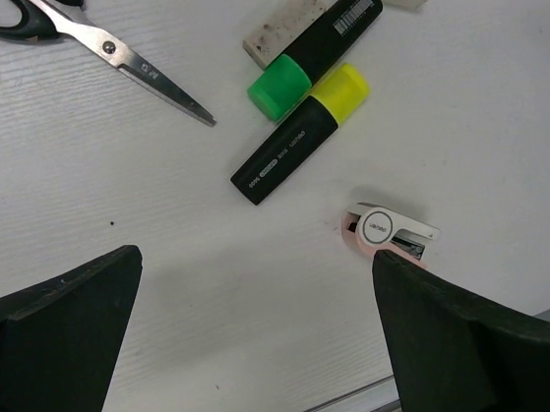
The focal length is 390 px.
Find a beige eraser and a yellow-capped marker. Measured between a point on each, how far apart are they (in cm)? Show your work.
Beige eraser: at (282, 36), depth: about 22.9 cm
Yellow-capped marker: at (301, 135), depth: about 23.5 cm
Offset in the image plane: about 5.9 cm
Depth offset = 23.5 - 22.9 = 0.6 cm
Straight-line distance = sqrt(offset in the image plane^2 + depth offset^2) = sqrt(5.9^2 + 0.6^2) = 5.9 cm
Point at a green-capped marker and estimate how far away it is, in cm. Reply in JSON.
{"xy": [321, 47], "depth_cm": 23.2}
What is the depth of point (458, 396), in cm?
8.1
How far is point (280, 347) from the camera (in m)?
0.261
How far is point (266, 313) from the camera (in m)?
0.256
